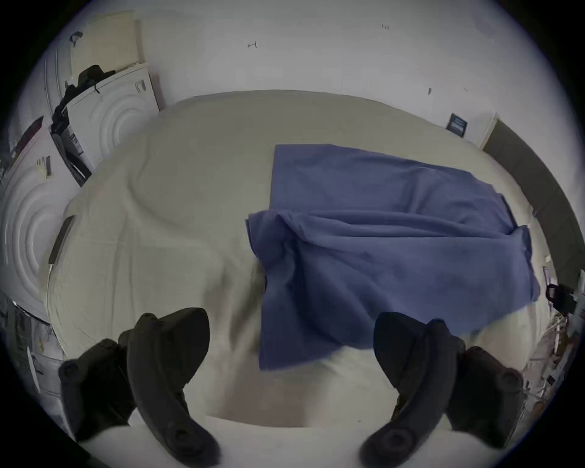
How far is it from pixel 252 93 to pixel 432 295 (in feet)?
3.010

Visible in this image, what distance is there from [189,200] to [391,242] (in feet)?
0.842

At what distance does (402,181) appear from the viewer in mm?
240

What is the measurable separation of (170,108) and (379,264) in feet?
3.529

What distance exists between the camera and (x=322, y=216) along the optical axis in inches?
7.47

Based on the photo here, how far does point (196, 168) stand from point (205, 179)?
0.045 metres

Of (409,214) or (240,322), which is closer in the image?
(240,322)

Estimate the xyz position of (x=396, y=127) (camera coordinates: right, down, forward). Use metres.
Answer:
(0.331, -0.342, 0.417)

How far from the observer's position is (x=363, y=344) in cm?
12.0

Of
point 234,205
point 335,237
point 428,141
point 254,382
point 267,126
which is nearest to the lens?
point 254,382

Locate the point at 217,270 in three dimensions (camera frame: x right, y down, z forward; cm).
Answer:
(-7.4, 3.5, 15.7)

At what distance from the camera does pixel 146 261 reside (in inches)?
6.17

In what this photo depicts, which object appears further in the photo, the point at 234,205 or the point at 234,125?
the point at 234,125

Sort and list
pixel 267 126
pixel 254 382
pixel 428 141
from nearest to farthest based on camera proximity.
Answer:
pixel 254 382, pixel 267 126, pixel 428 141

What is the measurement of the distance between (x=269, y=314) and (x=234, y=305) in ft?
0.110

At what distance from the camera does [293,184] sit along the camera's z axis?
8.66 inches

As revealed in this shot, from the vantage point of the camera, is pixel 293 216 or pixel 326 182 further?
pixel 326 182

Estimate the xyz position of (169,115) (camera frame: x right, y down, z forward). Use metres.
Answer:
(-0.524, -0.507, 0.491)

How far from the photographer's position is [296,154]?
261mm

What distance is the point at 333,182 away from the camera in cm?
22.5

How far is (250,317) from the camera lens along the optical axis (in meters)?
0.136

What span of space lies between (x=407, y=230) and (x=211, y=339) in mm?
241

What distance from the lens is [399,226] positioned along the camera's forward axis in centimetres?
18.6
